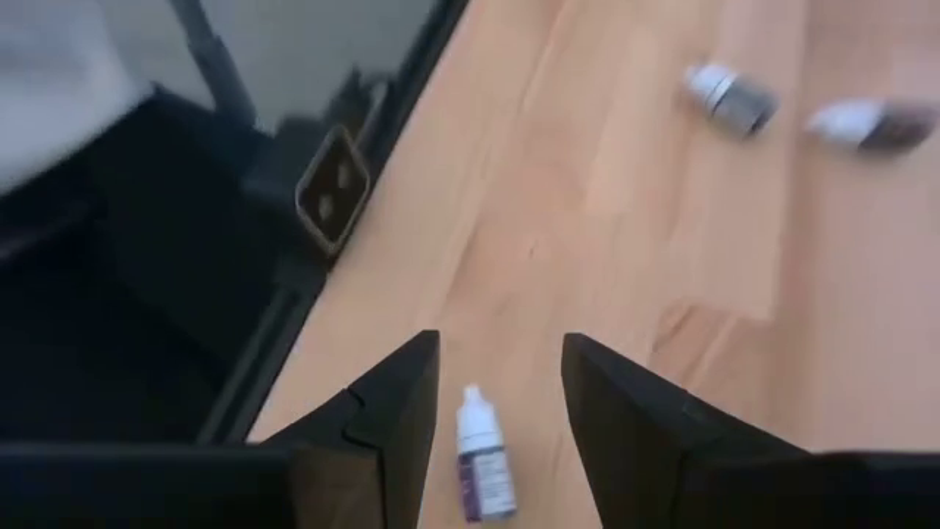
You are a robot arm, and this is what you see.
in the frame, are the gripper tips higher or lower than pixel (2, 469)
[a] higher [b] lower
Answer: [a]
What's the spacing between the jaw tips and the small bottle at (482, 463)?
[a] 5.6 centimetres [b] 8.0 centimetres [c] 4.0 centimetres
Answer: [b]
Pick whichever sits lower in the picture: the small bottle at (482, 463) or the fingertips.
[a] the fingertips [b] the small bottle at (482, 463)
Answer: [b]
